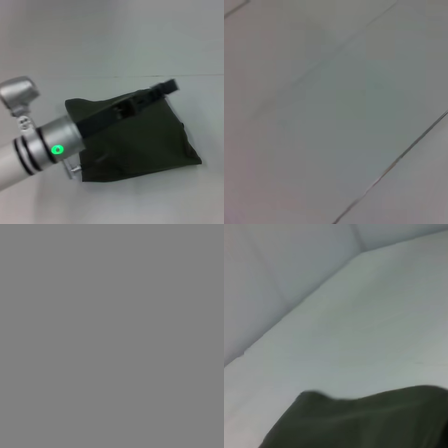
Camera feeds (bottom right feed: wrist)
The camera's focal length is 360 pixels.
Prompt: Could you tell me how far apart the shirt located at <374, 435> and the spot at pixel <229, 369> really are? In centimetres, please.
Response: 60 cm.

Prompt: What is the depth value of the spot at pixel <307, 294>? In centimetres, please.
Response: 120 cm.

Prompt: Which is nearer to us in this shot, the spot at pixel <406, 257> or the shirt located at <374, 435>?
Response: The shirt located at <374, 435>.

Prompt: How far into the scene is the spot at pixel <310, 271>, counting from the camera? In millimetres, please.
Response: 1200 mm.

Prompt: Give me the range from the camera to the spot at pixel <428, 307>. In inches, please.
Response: 27 in.

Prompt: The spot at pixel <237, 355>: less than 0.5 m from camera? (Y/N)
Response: N.

